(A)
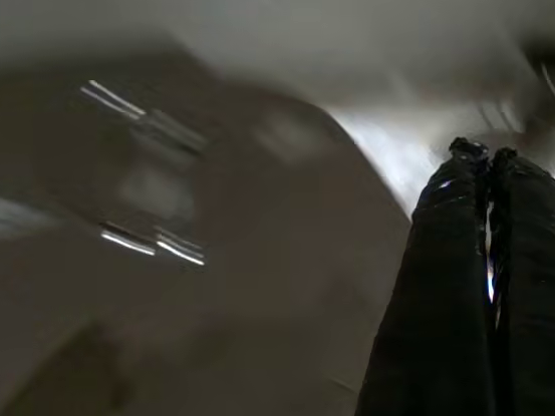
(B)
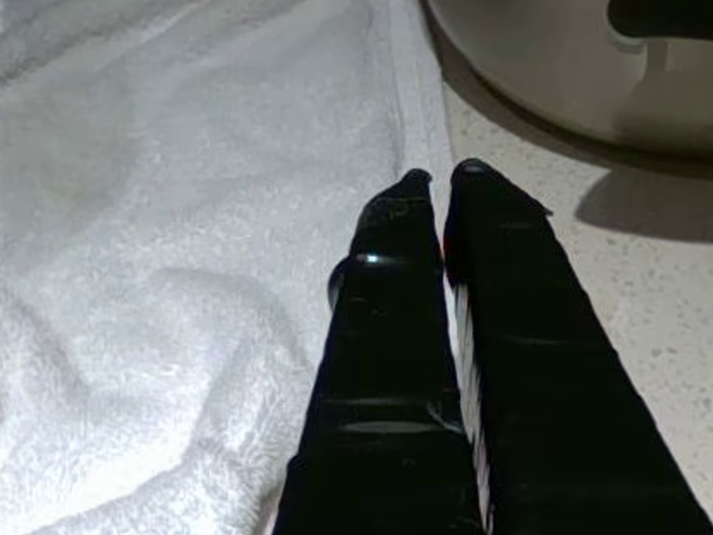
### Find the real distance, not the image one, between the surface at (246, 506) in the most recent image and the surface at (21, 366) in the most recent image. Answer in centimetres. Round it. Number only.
12

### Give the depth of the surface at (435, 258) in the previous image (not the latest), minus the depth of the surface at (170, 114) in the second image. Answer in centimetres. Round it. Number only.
-39

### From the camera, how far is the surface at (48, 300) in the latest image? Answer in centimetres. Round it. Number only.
41

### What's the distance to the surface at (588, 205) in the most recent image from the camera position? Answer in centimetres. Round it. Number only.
46

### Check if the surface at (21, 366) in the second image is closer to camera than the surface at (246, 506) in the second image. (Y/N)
N

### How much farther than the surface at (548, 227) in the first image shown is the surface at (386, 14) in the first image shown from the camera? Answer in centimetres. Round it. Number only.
50

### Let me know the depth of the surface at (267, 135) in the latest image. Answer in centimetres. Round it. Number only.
48

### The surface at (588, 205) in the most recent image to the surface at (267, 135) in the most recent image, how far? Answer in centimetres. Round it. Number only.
14

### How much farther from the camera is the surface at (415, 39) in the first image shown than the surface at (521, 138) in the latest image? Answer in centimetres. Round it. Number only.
16

